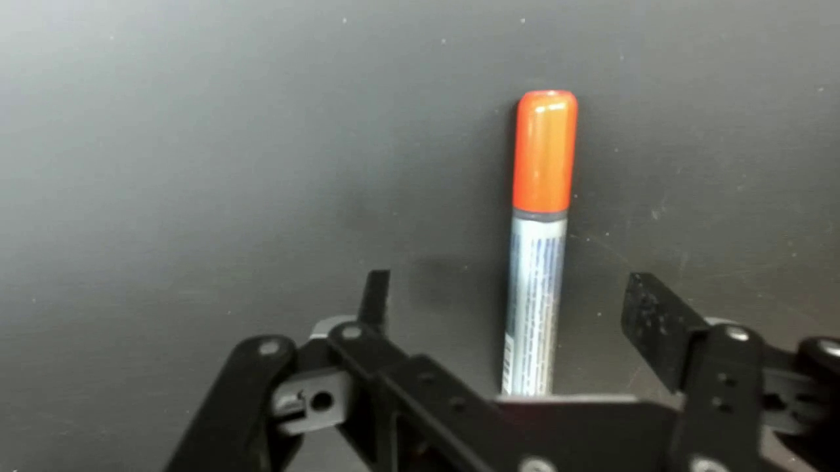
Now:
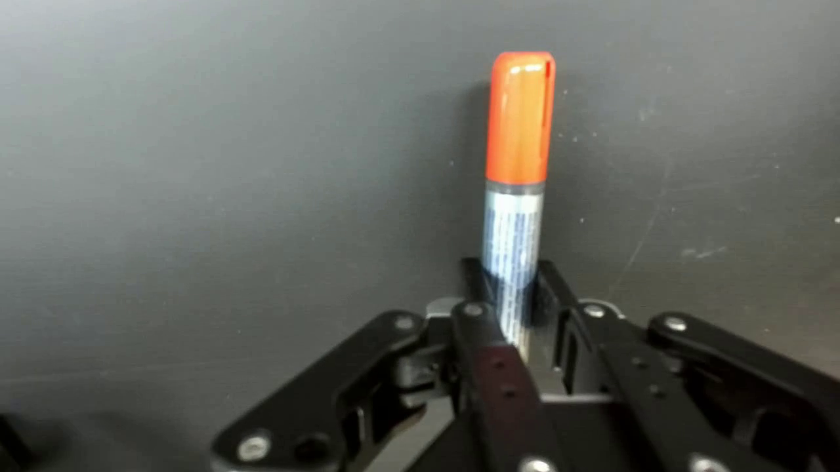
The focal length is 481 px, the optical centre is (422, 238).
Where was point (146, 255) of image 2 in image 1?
[170, 365]
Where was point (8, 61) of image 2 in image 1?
[31, 198]
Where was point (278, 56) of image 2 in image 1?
[291, 179]
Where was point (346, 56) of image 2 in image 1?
[357, 175]
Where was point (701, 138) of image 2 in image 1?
[716, 231]
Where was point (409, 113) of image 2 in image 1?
[422, 224]
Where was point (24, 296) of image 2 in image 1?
[53, 408]
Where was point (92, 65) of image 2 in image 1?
[112, 197]
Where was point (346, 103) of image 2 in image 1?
[359, 218]
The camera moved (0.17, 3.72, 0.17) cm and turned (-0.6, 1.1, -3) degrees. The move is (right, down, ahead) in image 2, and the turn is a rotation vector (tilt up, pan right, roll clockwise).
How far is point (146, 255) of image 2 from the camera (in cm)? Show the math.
Same point in image 1: (170, 365)
Lens distortion: small
Without the rotation = (170, 365) rotated by (0.6, -1.1, 3) degrees = (153, 347)
Shift in y = 347 − 255 = 92 px
Pixels from centre = 347 − 238 = 109 px
Depth = (focal length × move down − pixels from centre × move ahead) ÷ shift = (481 × 3.72 − 109 × 0.17) ÷ 92 = (1789.32 − 18.53) ÷ 92 = 1770.79 ÷ 92 = 19.2 cm
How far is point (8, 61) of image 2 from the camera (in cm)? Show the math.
Same point in image 1: (31, 198)
Lens distortion: small
Without the rotation = (31, 198) rotated by (0.6, -1.1, 3) degrees = (18, 171)
Shift in y = 171 − 61 = 110 px
Pixels from centre = 171 − 238 = -67 px
Depth = (focal length × move down − pixels from centre × move ahead) ÷ shift = (481 × 3.72 − (-67) × 0.17) ÷ 110 = (1789.32 − (-11.39)) ÷ 110 = 1800.71 ÷ 110 = 16.4 cm
